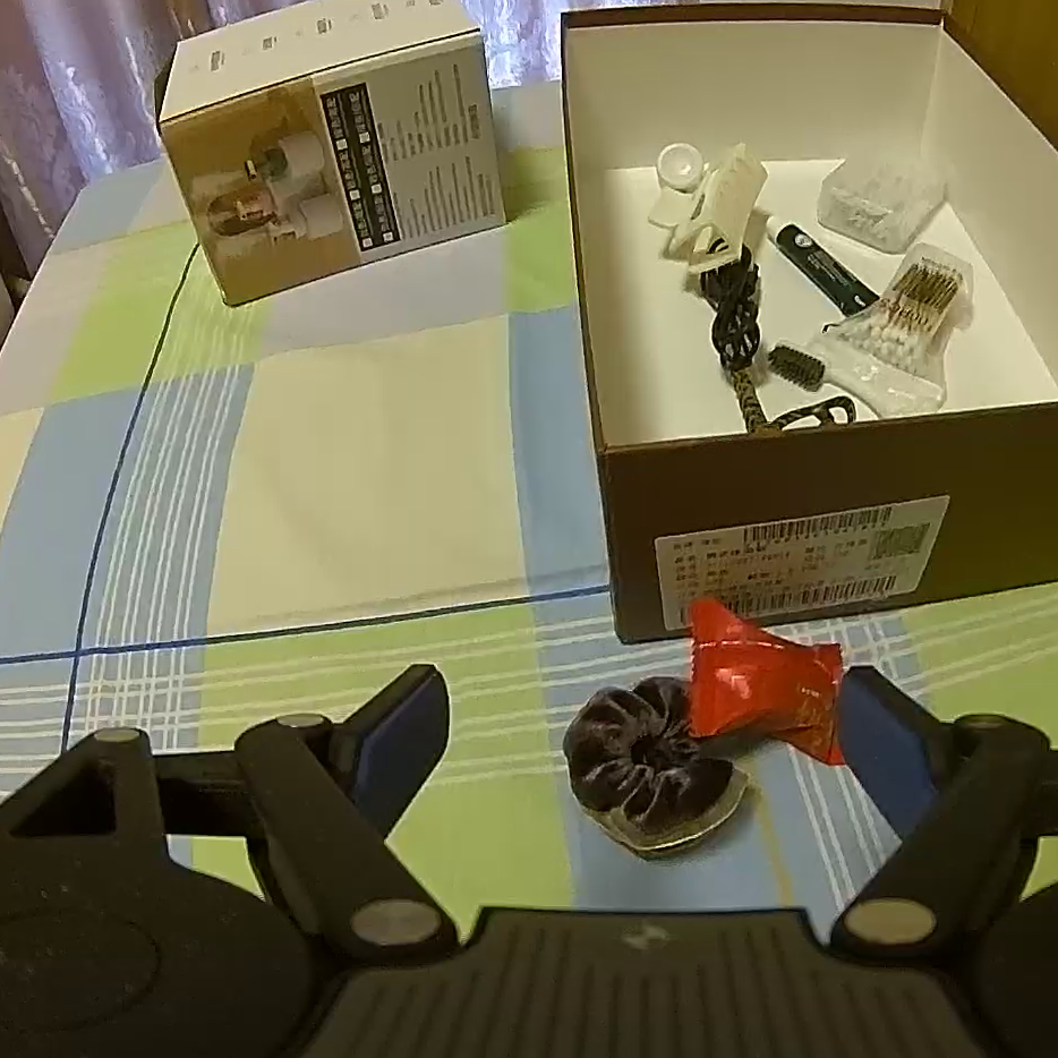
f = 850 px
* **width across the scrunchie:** 4.3 centimetres
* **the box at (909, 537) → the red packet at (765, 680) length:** 7.1 centimetres
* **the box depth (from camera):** 28.7 centimetres
